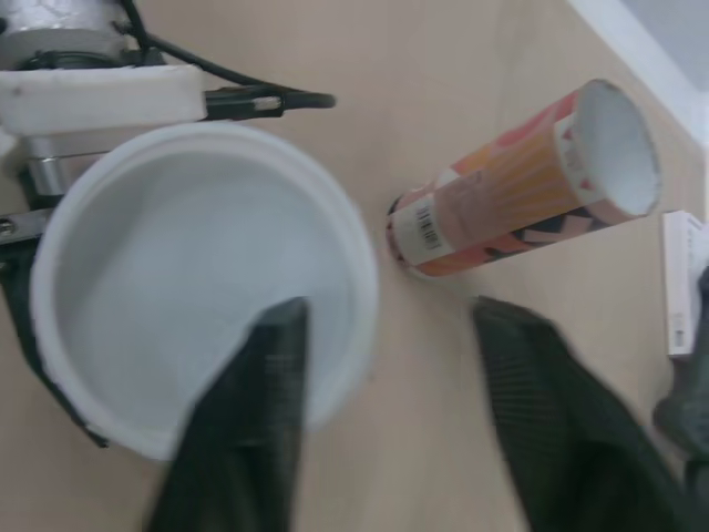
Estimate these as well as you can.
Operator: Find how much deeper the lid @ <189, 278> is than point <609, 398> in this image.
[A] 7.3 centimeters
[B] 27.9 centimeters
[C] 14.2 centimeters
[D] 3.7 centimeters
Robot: D
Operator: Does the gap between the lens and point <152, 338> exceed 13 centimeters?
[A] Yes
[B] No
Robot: B
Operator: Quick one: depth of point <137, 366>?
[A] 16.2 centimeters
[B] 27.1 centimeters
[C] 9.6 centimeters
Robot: C
